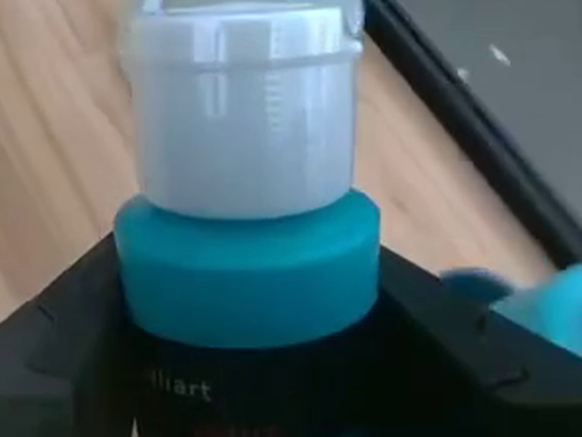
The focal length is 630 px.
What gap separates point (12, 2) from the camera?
33.2cm

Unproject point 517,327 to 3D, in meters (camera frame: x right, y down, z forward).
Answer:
(0.025, 0.012, 0.077)

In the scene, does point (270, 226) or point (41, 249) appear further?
point (41, 249)

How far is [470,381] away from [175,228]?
0.037 meters

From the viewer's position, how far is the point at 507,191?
403 millimetres

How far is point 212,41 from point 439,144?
14.06 inches

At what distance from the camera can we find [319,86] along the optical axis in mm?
76

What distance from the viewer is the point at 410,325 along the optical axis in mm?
78

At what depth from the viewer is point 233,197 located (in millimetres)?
75

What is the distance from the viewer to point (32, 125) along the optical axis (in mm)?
307

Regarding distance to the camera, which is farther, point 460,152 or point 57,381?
point 460,152

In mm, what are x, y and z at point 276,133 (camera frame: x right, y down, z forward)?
(-2, -10, 74)

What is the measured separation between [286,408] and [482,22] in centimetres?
200.0

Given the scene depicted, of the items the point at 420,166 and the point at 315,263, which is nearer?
the point at 315,263

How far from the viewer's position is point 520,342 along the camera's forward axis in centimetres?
7.2

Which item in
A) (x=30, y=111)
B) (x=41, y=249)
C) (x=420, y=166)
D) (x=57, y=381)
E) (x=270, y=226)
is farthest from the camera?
(x=420, y=166)

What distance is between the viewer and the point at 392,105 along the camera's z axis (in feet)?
1.347

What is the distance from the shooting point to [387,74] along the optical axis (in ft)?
1.379

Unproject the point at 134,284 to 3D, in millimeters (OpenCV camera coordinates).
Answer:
(-20, 8, 78)

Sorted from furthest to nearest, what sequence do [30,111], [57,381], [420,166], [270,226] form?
[420,166], [30,111], [270,226], [57,381]

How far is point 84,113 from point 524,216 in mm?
266

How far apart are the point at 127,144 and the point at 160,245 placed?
0.861ft

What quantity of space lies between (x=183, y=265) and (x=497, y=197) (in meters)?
0.365
